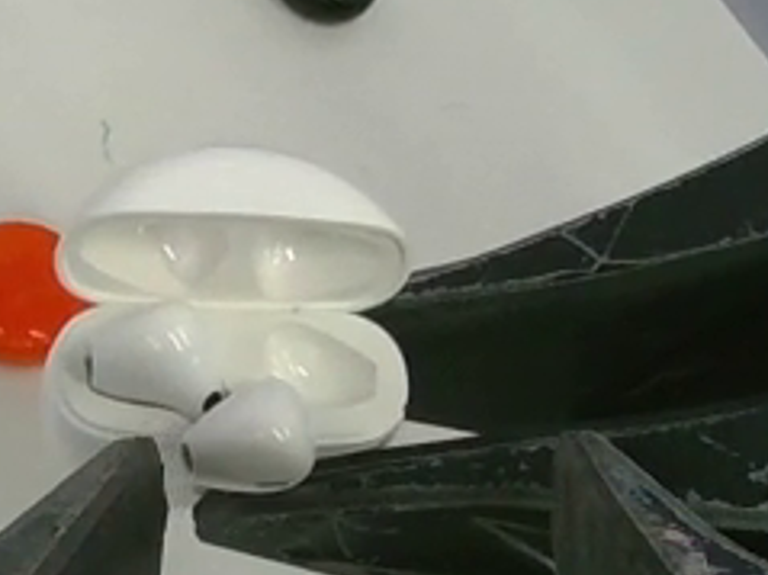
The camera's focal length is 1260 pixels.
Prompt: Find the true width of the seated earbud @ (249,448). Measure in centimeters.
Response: About 1.6 cm.

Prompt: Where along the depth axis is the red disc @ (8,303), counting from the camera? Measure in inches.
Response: It's roughly 15.5 in from the lens.

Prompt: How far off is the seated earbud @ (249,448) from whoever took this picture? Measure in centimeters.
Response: I'd estimate 16.0 cm.

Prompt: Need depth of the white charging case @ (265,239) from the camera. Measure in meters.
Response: Close to 0.164 m.

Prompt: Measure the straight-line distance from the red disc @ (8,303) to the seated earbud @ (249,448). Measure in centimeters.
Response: Straight line: 25.4 cm.

